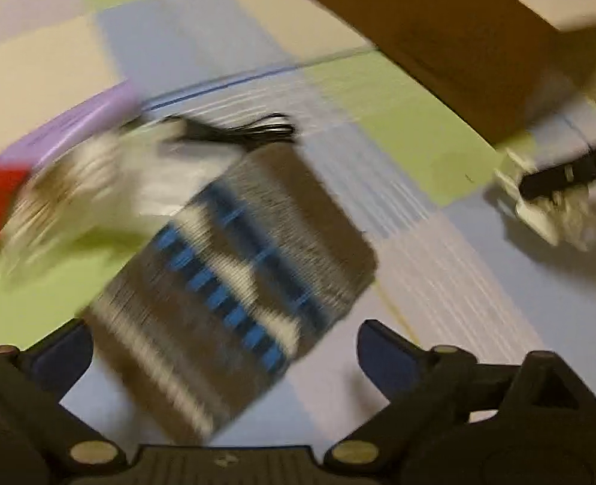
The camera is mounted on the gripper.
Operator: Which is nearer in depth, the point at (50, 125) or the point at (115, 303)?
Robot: The point at (115, 303).
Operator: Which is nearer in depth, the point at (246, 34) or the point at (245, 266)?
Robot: The point at (245, 266).
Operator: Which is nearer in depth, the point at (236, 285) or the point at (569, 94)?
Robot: The point at (236, 285).
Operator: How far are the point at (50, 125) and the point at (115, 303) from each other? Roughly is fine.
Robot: It's about 168 mm.
